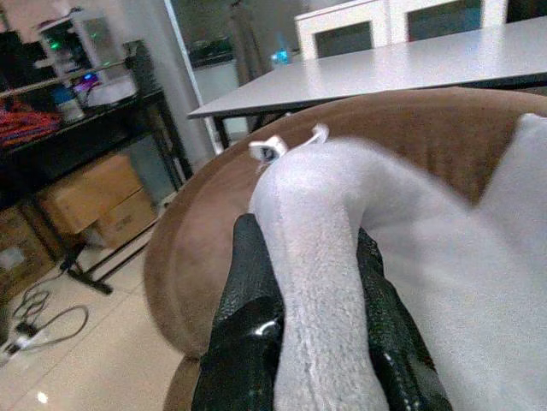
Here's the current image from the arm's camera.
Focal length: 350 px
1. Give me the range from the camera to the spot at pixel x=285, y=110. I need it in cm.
88.4 centimetres
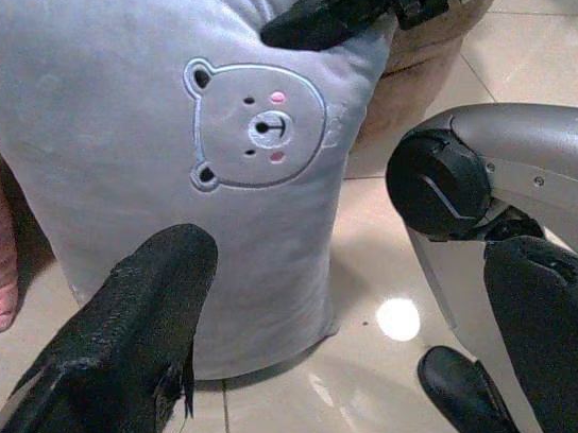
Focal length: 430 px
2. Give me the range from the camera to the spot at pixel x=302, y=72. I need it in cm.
26.1 centimetres
